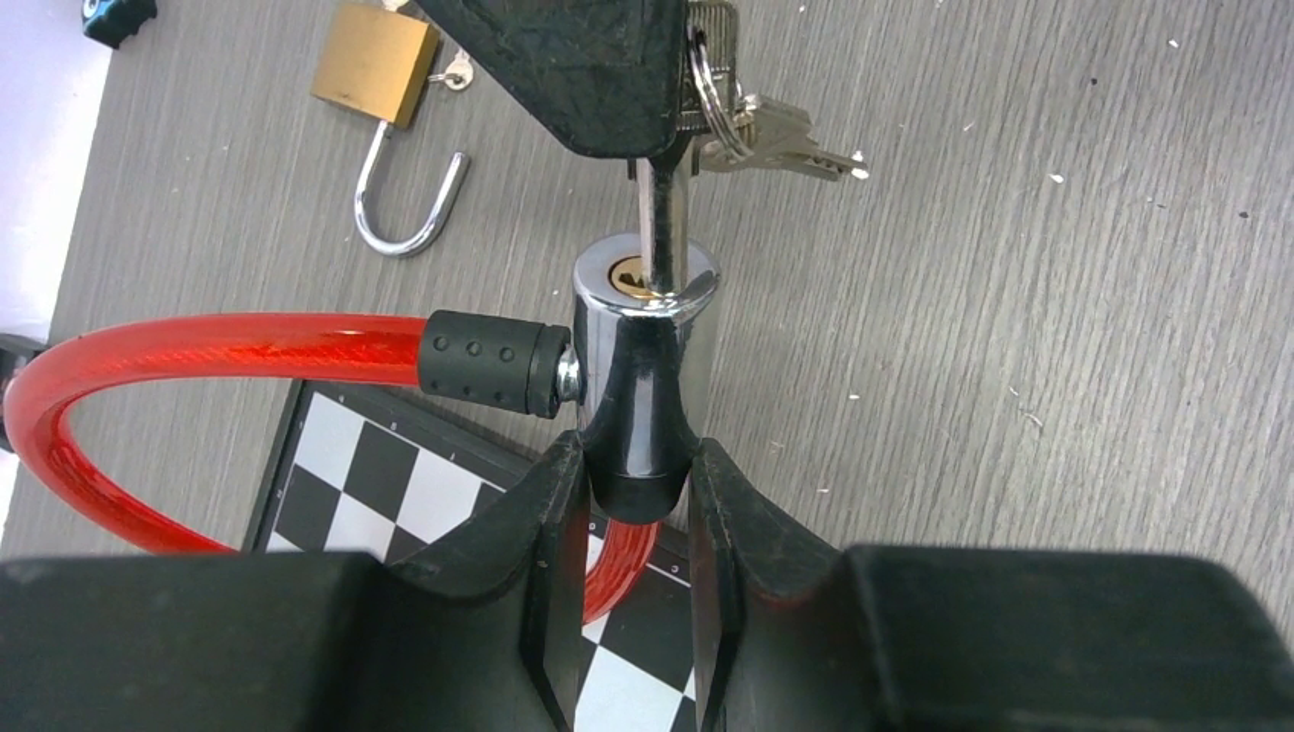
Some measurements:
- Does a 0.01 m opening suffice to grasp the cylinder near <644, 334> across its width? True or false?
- false
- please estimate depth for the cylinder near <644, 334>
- In this image, the depth of the cylinder near <644, 334> is roughly 0.100 m.
